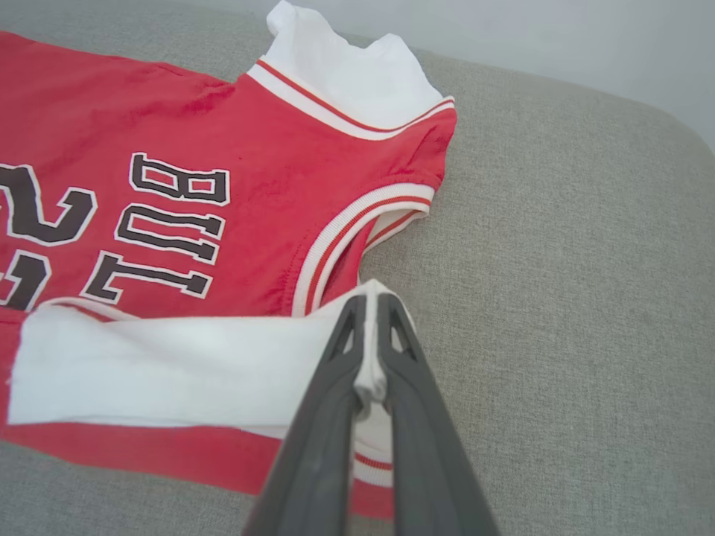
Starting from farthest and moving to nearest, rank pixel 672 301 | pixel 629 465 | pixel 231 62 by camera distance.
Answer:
pixel 231 62
pixel 672 301
pixel 629 465

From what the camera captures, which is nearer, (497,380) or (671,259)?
(497,380)

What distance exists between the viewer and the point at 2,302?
193 mm

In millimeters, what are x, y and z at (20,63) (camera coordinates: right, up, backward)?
(-238, 144, -272)

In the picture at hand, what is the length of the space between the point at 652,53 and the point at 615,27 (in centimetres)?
6.2

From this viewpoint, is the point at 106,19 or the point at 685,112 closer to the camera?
the point at 106,19

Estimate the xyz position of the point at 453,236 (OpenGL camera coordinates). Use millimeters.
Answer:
(61, 20, -230)

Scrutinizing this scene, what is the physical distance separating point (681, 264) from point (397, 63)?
0.827 ft

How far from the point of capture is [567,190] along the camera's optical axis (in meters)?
0.260

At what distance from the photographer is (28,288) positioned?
0.648 ft

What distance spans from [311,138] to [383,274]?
104 mm

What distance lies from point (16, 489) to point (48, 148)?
0.192 metres

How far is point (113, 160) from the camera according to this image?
23.7cm

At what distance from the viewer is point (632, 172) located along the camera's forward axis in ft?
0.925

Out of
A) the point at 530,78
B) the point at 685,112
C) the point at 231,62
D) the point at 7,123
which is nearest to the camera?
the point at 7,123

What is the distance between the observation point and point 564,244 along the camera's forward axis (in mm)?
235

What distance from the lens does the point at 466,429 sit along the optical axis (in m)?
0.179

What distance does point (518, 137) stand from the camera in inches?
11.14

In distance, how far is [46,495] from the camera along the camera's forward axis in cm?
16.5

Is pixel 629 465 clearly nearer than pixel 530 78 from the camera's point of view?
Yes

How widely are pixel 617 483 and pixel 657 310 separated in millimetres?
115

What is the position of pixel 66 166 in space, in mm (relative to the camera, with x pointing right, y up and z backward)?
(-175, 61, -232)

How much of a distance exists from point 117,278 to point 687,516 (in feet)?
1.088
